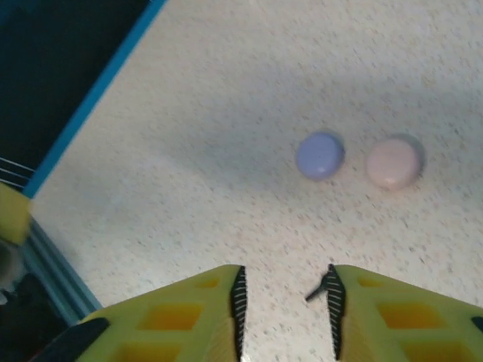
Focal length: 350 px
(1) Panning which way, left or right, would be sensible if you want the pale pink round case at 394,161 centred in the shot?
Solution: right
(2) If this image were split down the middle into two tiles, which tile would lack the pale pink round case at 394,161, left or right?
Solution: left
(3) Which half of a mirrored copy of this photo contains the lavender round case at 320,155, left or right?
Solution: left
